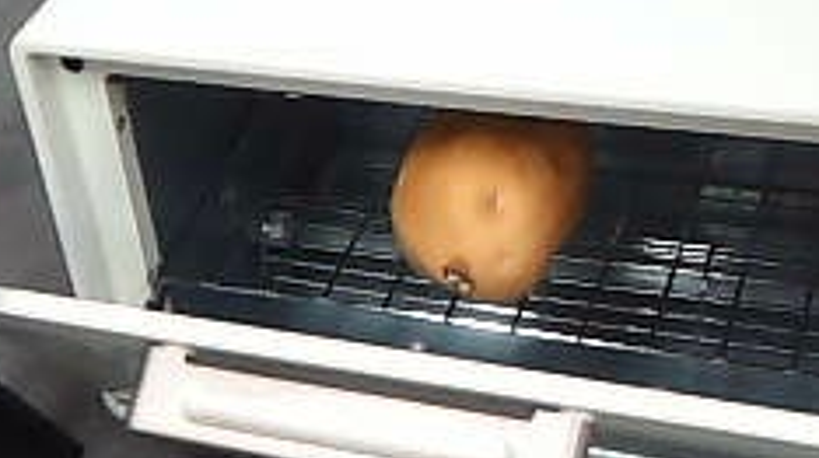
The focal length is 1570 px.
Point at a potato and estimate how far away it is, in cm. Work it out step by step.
Position in the image: (491, 190)
Edge pixels: (393, 192), (580, 219)
Span in the image = √((580 − 393)² + (219 − 192)²) = 189 px
Physical span ≈ 6.2 cm
Depth = focal length × physical span / span in the image = 1570 × 6.2 / 189 = 51.5 cm
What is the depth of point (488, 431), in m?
0.497
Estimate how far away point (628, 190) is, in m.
0.640
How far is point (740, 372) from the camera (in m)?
0.536
